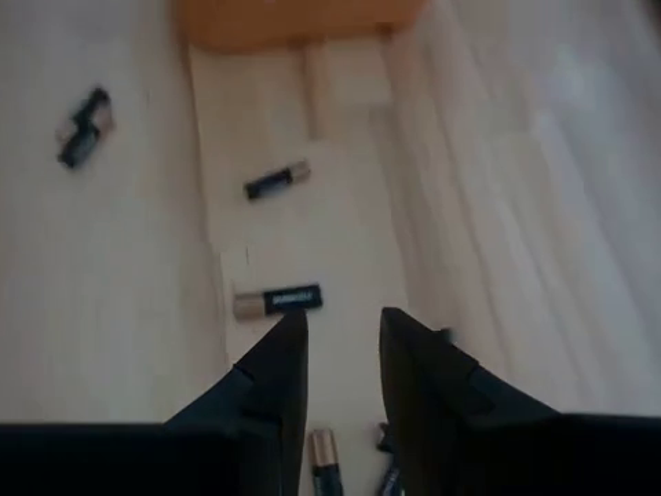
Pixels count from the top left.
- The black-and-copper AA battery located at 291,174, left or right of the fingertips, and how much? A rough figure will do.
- Approximately 10 millimeters to the left.
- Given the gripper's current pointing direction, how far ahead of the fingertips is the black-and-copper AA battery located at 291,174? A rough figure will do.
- Looks like 178 millimeters.
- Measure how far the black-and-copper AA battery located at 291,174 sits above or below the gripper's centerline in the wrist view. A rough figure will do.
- 3 millimeters up in the tool frame.
